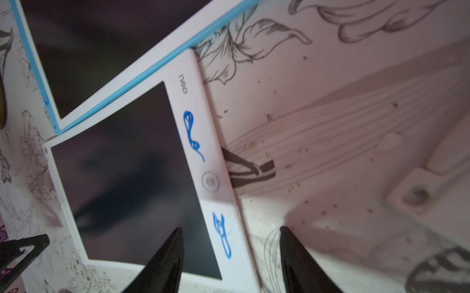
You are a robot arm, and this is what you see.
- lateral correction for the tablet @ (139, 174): left
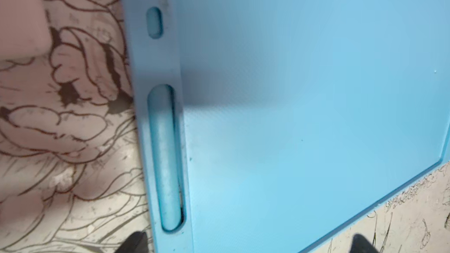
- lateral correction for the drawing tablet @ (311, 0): right
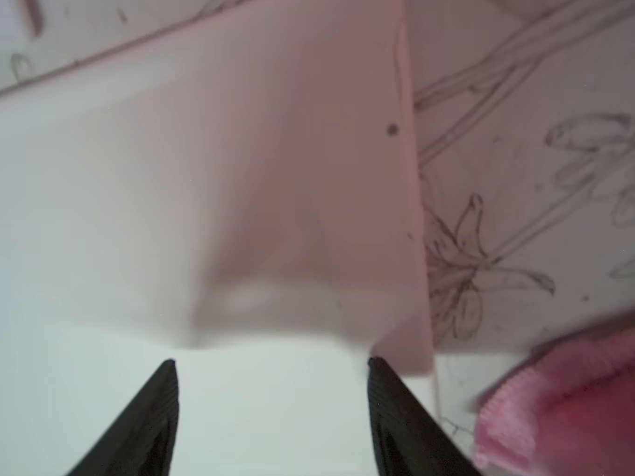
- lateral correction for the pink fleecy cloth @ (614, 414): right
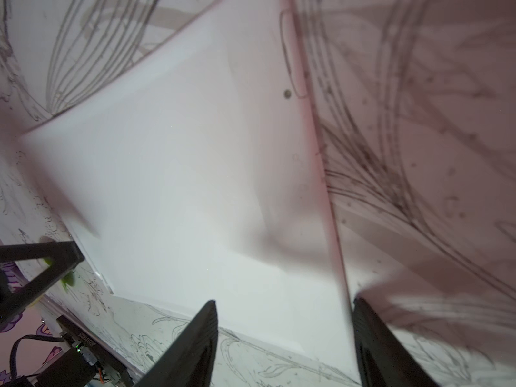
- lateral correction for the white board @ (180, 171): left
